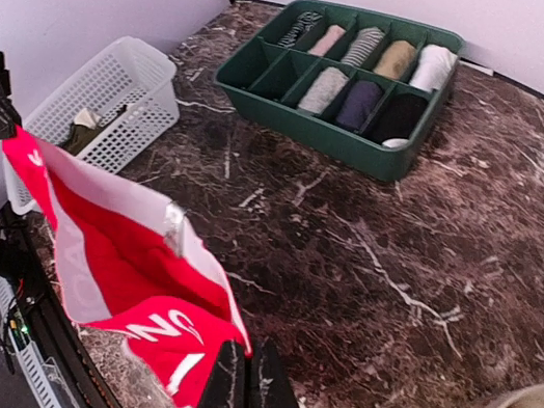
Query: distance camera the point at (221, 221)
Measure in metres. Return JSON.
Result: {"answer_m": 0.469}
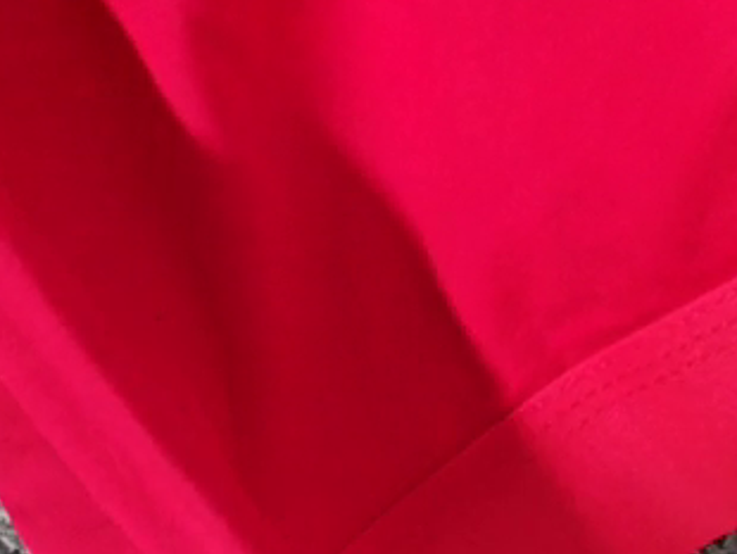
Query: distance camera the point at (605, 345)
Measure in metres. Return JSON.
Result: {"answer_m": 0.107}
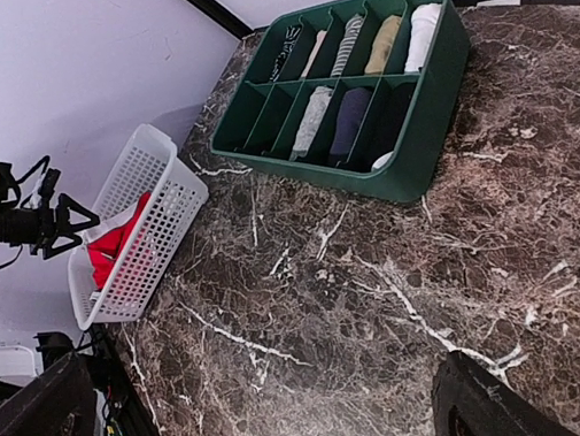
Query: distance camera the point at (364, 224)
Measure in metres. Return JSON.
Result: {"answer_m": 0.411}
